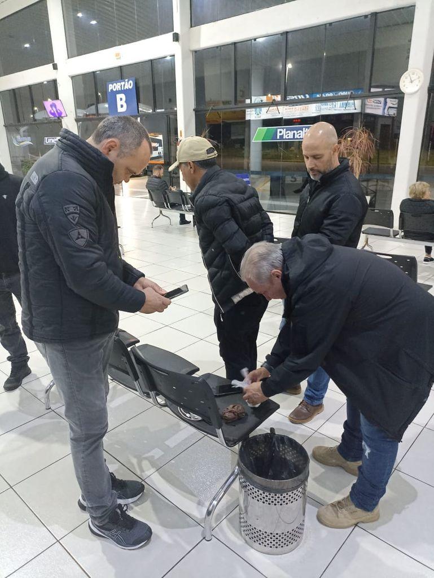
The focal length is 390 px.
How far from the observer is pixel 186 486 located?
193cm

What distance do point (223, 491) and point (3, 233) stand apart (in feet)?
6.44

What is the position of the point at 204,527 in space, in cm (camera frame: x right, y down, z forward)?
(-6, 102, 169)

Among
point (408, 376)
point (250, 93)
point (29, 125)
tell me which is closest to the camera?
point (408, 376)

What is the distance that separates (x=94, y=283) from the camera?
4.27 feet

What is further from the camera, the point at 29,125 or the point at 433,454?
the point at 29,125

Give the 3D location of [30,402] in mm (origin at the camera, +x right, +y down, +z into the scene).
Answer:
(-1233, 750, 2605)

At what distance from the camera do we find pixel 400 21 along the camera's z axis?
272 inches

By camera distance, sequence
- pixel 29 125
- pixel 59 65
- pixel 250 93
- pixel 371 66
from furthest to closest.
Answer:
pixel 29 125 → pixel 59 65 → pixel 250 93 → pixel 371 66

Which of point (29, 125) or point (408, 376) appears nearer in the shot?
point (408, 376)

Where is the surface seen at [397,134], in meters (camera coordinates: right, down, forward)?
(3.33, -2.86, 7.30)

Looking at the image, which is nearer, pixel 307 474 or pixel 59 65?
pixel 307 474

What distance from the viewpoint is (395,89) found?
23.7 feet

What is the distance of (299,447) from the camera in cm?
166

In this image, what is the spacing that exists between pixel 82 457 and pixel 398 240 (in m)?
4.84

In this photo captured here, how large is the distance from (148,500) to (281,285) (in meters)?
1.25

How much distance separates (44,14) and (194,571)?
16231 millimetres

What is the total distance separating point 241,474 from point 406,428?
2.16ft

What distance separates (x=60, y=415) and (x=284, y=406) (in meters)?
1.41

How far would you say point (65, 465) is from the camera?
2072mm

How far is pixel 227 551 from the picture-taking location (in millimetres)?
1603

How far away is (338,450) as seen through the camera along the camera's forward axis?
203cm

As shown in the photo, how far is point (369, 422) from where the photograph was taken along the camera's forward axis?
5.01ft
